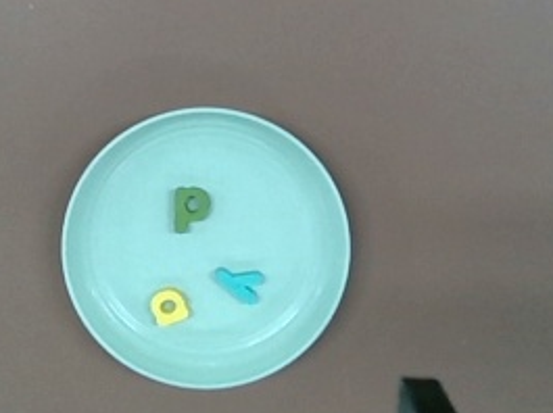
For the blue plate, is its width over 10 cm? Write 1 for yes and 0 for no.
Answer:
1
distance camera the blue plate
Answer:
57.3 cm
